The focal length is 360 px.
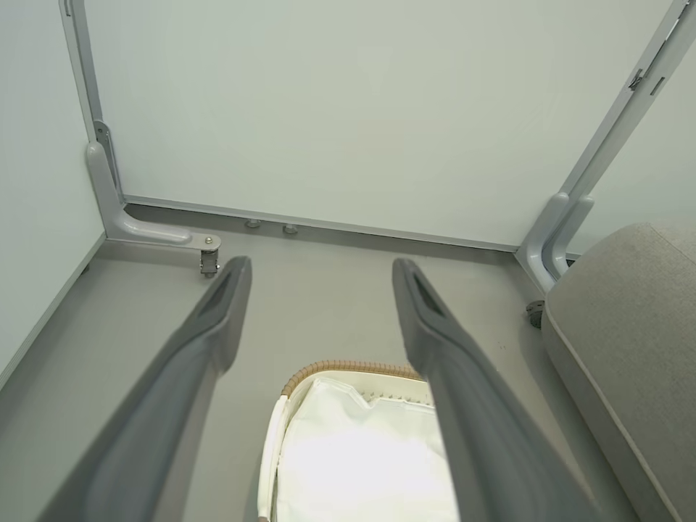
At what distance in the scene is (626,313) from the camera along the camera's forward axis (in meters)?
0.534

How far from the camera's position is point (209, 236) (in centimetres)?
68.1

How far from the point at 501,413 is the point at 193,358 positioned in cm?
6.0

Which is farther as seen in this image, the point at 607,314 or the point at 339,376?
the point at 607,314

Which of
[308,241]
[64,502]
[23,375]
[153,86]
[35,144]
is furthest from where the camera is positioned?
[308,241]

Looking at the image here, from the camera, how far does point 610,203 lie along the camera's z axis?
33.57 inches

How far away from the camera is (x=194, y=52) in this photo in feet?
1.813

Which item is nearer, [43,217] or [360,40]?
[43,217]

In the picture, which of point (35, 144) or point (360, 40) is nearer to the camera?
point (35, 144)

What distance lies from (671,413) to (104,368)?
2.568 feet

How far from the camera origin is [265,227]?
86.8cm

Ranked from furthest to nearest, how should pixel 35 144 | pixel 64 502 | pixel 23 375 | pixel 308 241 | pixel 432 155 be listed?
pixel 308 241 → pixel 432 155 → pixel 23 375 → pixel 35 144 → pixel 64 502

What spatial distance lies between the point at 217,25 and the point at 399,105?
0.340 meters

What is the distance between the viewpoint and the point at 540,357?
2.452 feet

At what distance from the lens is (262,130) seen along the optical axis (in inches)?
25.74

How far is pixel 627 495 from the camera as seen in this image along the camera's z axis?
52.6 cm

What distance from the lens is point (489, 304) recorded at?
833mm

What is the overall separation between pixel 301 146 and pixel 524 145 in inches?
17.57

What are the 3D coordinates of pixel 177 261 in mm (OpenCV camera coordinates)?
(-358, 1, 714)

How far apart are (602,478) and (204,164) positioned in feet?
2.887

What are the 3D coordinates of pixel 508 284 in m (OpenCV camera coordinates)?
(0.394, 0.057, 0.910)

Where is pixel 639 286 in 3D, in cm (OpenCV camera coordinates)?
(41.1, 3.5, 52.7)

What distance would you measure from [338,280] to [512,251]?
45.3cm
